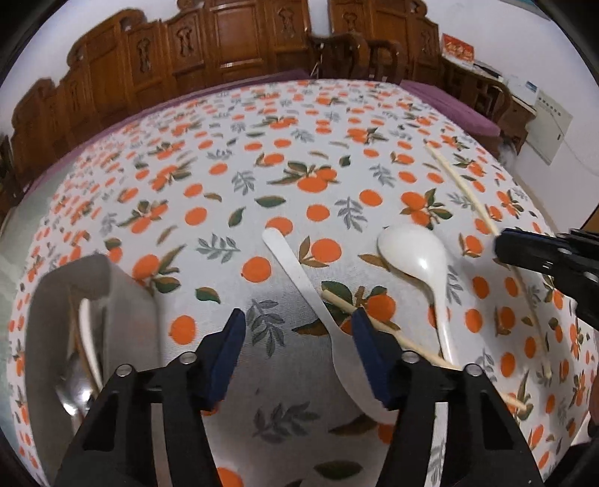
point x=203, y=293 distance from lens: 0.151 metres
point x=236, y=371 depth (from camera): 0.122 metres
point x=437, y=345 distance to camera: 0.125 metres
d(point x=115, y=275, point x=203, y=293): 0.065 metres
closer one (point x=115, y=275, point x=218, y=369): point x=218, y=369
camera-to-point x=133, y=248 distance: 0.174 metres
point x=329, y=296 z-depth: 0.148 metres
